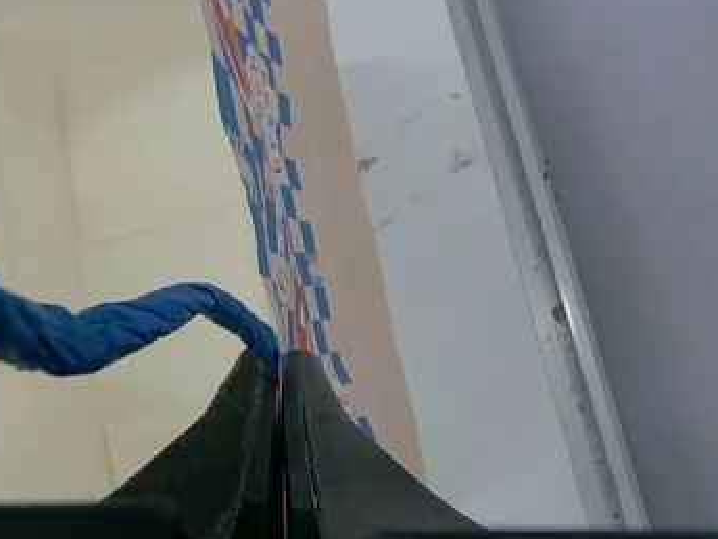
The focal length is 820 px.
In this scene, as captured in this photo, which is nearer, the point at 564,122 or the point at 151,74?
the point at 151,74

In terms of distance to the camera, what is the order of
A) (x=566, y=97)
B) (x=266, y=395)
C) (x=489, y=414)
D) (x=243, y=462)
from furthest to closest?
(x=566, y=97)
(x=489, y=414)
(x=266, y=395)
(x=243, y=462)

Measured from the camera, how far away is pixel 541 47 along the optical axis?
52.5cm

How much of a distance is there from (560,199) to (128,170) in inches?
11.05

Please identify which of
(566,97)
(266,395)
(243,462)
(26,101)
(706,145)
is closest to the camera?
(243,462)

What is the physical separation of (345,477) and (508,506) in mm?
379

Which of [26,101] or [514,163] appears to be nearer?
[26,101]

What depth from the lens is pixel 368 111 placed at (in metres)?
0.482

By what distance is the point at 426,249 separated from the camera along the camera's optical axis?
1.539 feet

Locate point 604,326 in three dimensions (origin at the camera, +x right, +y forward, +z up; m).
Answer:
(0.146, 0.505, -0.034)

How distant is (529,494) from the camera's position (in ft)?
1.468

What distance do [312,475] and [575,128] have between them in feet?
1.483

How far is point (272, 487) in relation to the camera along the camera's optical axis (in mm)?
89

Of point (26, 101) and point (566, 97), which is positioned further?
point (566, 97)

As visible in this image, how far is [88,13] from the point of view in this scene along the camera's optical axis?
0.333 metres

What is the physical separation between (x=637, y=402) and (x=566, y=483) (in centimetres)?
7.2

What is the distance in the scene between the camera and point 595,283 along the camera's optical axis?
1.667ft

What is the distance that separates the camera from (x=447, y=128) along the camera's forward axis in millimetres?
491

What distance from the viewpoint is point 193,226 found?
370 mm

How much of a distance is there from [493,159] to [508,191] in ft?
0.069

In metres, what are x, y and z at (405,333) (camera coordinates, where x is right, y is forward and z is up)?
(0.025, 0.454, -0.035)

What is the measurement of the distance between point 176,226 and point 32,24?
10.6cm

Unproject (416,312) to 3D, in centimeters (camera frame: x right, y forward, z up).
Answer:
(3.1, 45.8, -2.4)
